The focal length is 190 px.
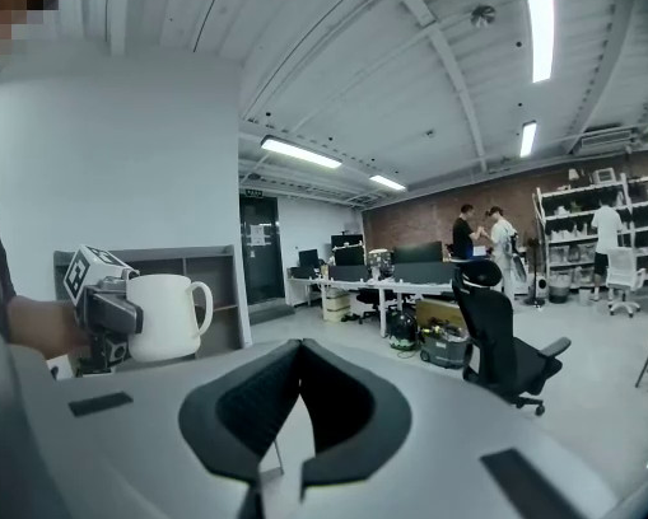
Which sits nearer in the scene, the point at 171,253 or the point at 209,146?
the point at 171,253

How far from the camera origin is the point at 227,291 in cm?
100.3

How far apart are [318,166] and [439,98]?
2.22 meters

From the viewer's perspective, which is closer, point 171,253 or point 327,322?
point 171,253

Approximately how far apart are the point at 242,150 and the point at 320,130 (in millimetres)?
1188

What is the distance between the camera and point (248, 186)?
11.240 ft

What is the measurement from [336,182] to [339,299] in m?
2.37

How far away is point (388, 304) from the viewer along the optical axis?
365.7 cm

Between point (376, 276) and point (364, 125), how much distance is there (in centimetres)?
208.2

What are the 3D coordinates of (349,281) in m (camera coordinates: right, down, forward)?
(0.393, 0.344, 2.955)

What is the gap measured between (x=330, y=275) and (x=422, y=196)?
340.6cm

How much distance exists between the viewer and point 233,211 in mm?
1068

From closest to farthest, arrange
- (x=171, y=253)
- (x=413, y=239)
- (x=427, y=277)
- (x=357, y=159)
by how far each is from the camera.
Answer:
(x=171, y=253) → (x=427, y=277) → (x=357, y=159) → (x=413, y=239)

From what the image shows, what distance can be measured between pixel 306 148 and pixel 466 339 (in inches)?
101.84

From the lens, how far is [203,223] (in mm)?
932

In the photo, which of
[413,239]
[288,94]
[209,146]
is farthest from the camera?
[413,239]

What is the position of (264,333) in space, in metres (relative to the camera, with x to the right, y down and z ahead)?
(-0.962, 1.243, 2.974)

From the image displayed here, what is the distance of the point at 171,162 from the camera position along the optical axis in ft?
2.57

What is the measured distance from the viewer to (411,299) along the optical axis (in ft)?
11.35

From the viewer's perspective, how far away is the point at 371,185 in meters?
4.54

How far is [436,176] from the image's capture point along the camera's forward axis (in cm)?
429.5

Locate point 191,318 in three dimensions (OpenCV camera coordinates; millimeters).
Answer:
(-147, 70, 183)
